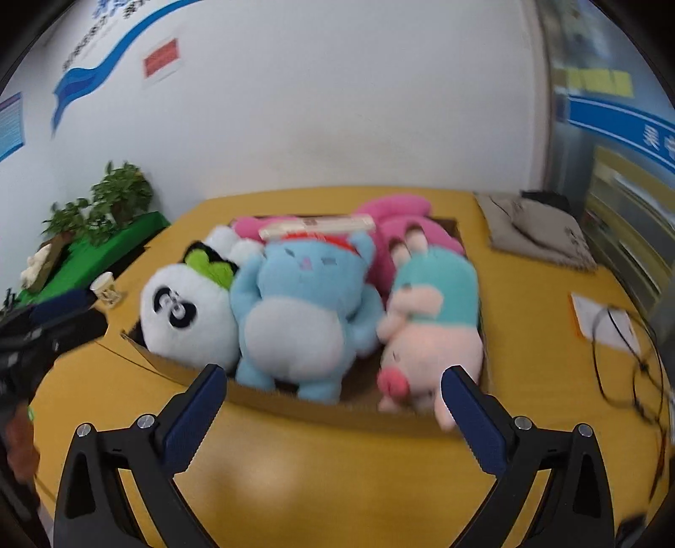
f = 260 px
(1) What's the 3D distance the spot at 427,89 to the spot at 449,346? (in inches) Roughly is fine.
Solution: 30 in
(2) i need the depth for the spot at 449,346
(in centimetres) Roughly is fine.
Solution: 20 cm
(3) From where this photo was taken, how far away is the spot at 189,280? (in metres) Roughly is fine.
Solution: 0.27 m
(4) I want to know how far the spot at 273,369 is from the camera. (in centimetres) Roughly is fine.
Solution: 24 cm
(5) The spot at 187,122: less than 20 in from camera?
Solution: Nope
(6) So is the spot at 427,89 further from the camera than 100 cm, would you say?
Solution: Nope
